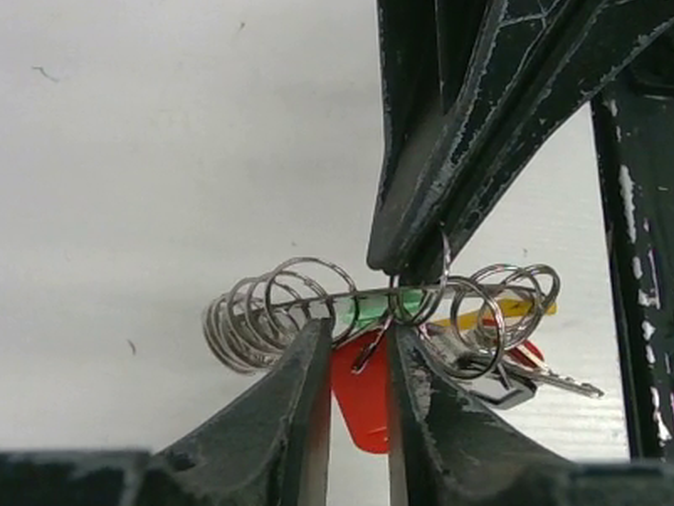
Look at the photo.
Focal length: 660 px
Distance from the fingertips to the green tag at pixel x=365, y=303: 1 cm.
